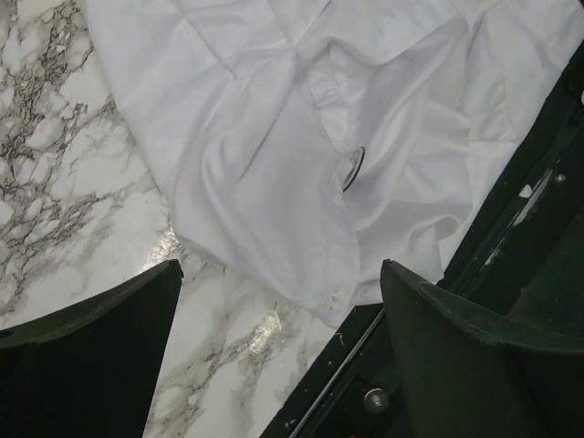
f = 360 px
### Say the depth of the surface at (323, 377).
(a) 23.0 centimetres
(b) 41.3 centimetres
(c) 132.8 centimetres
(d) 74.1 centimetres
(b)

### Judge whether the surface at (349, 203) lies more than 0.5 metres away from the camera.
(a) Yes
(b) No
(b)

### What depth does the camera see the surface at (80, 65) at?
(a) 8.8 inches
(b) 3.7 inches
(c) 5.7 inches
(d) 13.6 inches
(d)

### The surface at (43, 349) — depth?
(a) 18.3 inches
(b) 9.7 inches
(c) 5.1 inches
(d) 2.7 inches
(d)

